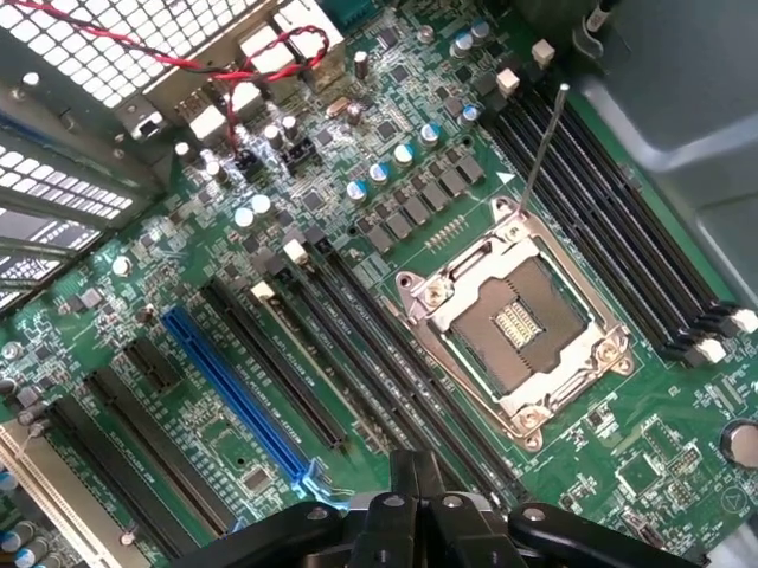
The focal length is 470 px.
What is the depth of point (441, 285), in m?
0.208
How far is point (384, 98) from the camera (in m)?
0.212
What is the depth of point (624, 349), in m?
0.214
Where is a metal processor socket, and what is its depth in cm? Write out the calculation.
Location: (520, 326)
Endpoints: (459, 256), (576, 396)
Span in the image = √((576 - 459)² + (396 - 256)²) = 182 px
Physical span ≈ 8.3 cm
Distance from the camera = focal length · physical span / span in the image = 470 · 8.3 / 182 = 21.4 cm
